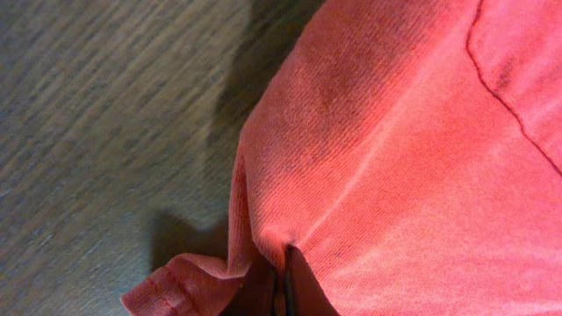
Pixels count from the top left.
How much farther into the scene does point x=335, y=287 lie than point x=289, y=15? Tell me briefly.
Just about 2.3cm.
